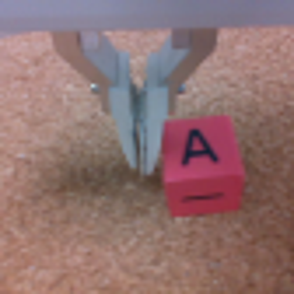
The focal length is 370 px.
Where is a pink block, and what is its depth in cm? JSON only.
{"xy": [204, 173], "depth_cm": 16.0}
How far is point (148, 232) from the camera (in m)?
0.184
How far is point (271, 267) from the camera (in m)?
0.166
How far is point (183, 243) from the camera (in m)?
0.178
